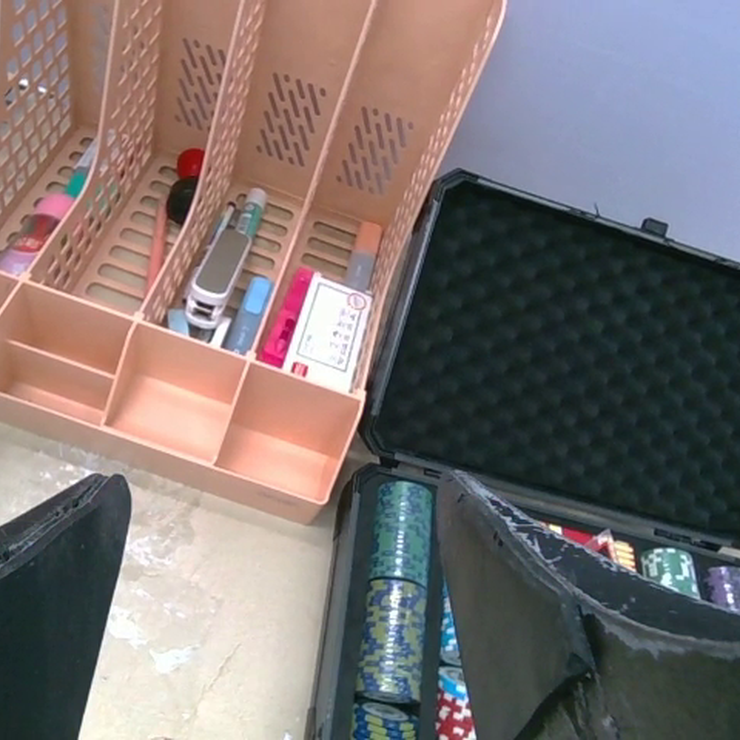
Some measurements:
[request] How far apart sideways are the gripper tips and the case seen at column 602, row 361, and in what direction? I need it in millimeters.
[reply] Best guess: 226 mm right.
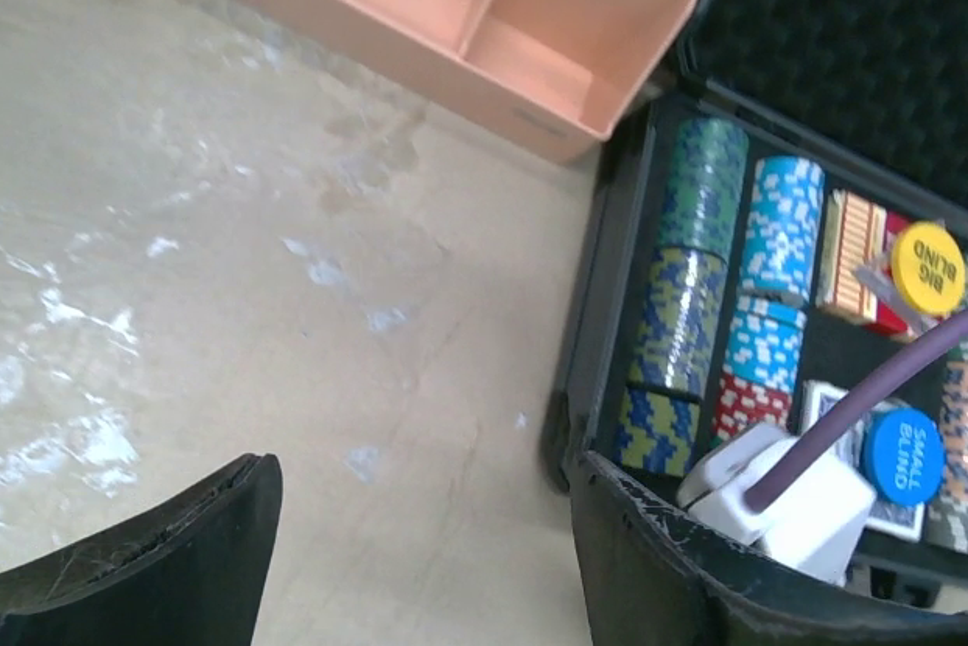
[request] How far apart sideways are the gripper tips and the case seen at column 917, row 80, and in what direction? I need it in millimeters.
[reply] Best guess: 264 mm right.
